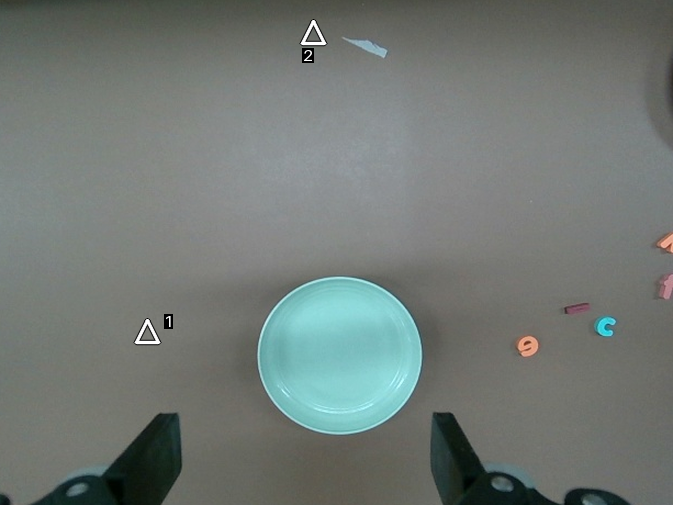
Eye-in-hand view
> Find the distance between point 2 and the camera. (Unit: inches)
19 inches
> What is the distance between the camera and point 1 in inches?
21 inches
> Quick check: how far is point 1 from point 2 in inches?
16 inches
